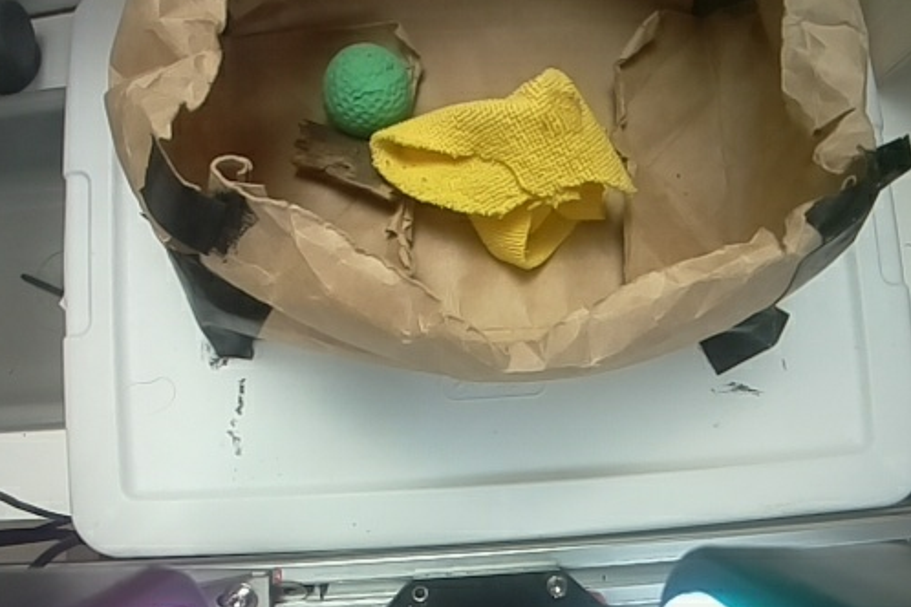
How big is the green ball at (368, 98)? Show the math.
Physical span: about 3.9 cm
Opposite edges: (368, 44), (368, 136)
Apparent span = 136 - 44 = 92 px
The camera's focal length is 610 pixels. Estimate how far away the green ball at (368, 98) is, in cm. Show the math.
Distance from the camera = focal length * physical span / apparent span = 610 * 3.9 / 92 = 25.9 cm
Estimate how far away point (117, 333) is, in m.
0.286
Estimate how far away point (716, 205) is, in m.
0.281
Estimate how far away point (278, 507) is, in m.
0.277
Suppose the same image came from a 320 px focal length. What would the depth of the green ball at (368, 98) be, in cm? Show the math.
Distance from the camera = focal length * physical span / apparent span = 320 * 3.9 / 92 = 13.6 cm
